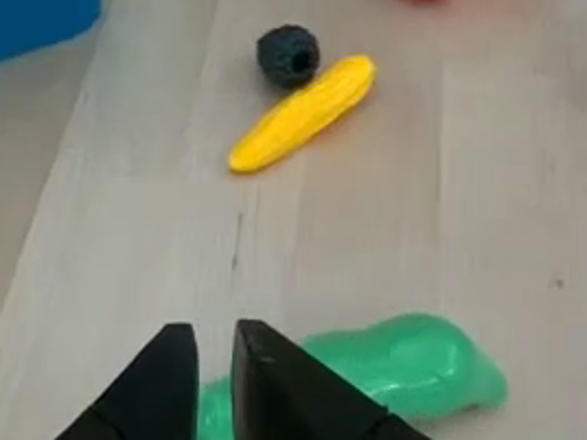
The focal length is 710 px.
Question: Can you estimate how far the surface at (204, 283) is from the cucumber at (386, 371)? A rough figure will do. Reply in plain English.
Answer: The distance is about 7cm.

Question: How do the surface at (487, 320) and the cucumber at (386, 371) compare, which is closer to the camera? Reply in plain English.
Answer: The cucumber at (386, 371), by the look of it.

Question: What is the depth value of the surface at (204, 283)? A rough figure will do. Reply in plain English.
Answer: The surface at (204, 283) sits about 23cm away.

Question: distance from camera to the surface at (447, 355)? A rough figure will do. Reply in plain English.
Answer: 20cm or so.

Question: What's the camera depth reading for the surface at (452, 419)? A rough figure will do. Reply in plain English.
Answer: It's 21cm away.

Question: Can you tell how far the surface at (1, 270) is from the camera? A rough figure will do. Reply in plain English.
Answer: It's about 23cm away.

